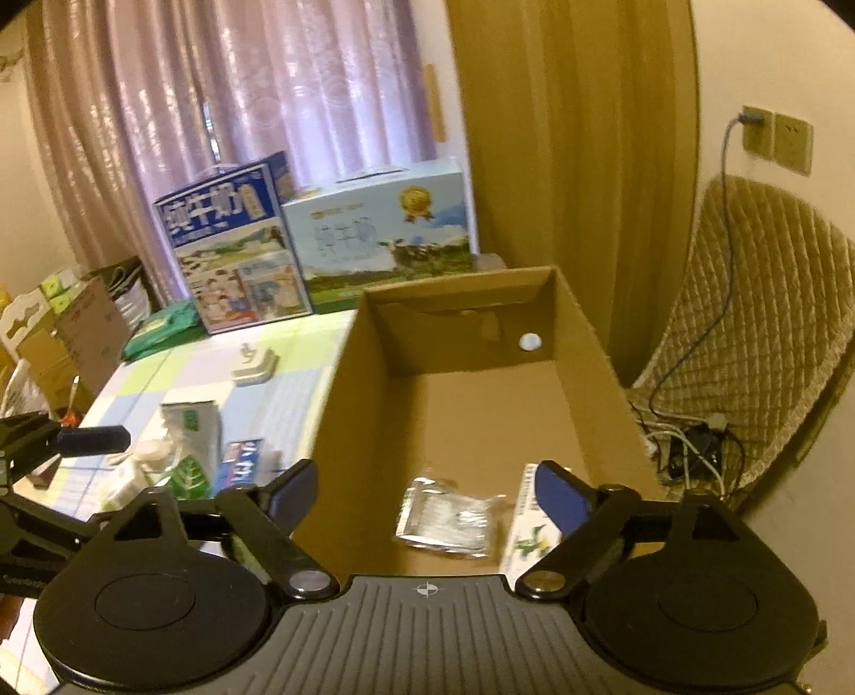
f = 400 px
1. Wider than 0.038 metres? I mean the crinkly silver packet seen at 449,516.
Yes
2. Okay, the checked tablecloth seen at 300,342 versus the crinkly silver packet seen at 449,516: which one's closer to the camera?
The crinkly silver packet
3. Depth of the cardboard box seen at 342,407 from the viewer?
0.332 metres
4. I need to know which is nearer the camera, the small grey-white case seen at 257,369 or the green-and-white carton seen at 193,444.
The green-and-white carton
